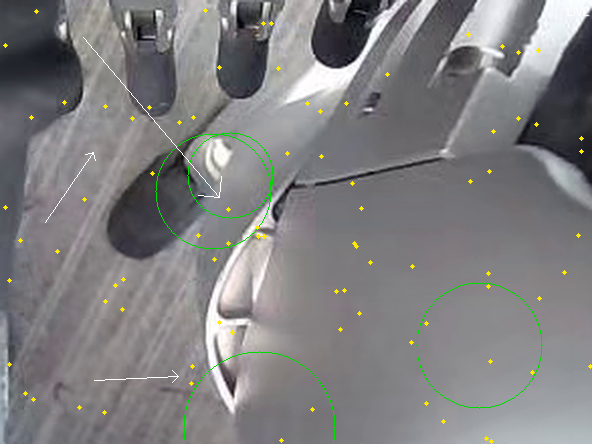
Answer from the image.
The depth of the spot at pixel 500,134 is 0.121 metres.
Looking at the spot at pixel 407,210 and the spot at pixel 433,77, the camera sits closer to the spot at pixel 407,210.
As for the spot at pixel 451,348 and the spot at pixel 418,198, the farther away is the spot at pixel 418,198.
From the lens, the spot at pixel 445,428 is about 0.082 metres away.
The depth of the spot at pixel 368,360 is 0.099 metres.
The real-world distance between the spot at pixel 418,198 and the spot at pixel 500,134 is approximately 0.019 metres.
